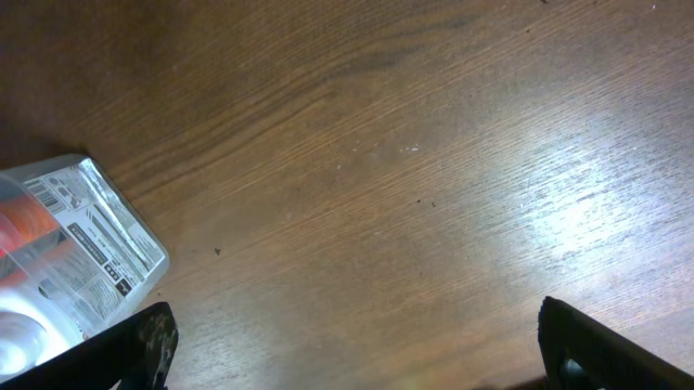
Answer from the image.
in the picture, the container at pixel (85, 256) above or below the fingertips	above
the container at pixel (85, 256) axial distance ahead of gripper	11cm
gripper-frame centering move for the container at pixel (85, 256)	16cm left; 5cm down
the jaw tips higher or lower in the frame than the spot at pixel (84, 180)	lower
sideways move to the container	16cm left
